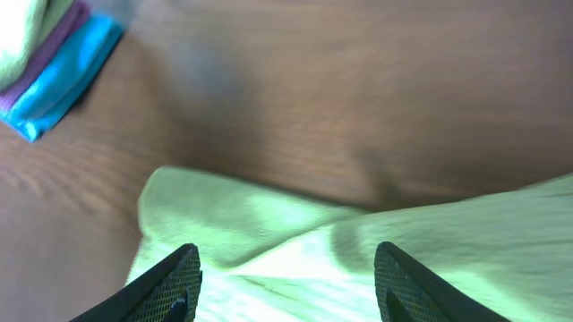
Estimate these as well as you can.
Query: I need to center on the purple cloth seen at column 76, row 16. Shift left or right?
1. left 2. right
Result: 1
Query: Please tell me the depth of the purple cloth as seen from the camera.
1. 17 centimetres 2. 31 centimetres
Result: 2
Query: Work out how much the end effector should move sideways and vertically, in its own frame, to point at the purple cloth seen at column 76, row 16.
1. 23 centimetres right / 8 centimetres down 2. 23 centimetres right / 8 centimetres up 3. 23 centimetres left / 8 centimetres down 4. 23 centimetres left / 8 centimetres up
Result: 4
